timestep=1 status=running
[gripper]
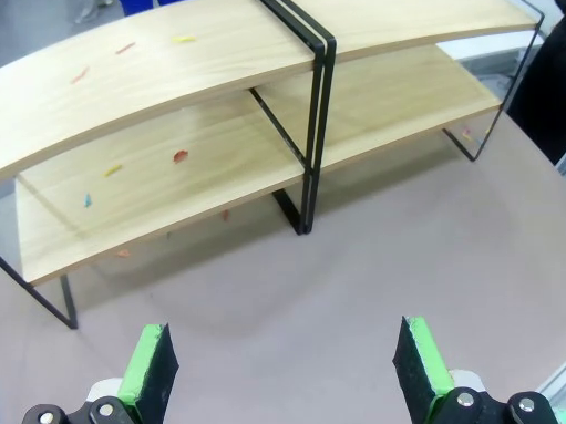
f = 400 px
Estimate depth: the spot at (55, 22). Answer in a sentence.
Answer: It's roughly 2284 millimeters from the lens.
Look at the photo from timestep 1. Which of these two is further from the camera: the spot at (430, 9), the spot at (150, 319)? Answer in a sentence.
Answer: The spot at (150, 319) is more distant.
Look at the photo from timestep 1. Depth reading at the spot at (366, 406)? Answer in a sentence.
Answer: The camera is 518 millimeters from the spot at (366, 406).
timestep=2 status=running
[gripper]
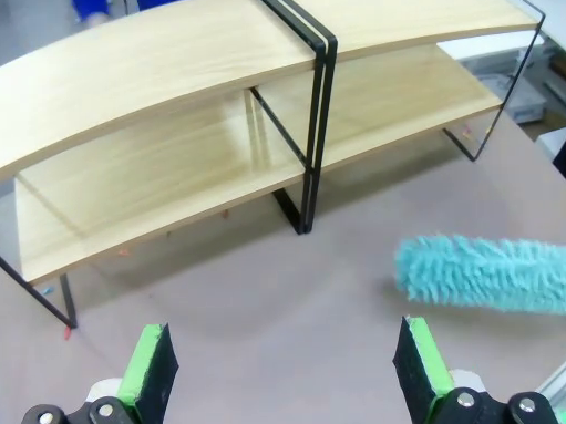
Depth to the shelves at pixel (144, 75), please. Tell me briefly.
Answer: Maybe 368 millimeters.
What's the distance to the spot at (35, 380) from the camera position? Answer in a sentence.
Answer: That's 508 millimeters.
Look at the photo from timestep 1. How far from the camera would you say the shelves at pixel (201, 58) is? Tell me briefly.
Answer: 386 millimeters, roughly.
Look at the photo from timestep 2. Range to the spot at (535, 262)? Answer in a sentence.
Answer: That's 443 millimeters.
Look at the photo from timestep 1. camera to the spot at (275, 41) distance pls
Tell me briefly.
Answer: 403 millimeters.
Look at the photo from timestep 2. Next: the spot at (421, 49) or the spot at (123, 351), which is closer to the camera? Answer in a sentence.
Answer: Pretty sure it's the spot at (123, 351).
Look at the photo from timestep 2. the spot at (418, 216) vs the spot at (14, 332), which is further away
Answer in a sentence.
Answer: That's the spot at (418, 216).
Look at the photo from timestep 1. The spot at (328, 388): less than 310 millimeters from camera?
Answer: No.
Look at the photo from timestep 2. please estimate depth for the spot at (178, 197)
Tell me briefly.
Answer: 508 millimeters, roughly.
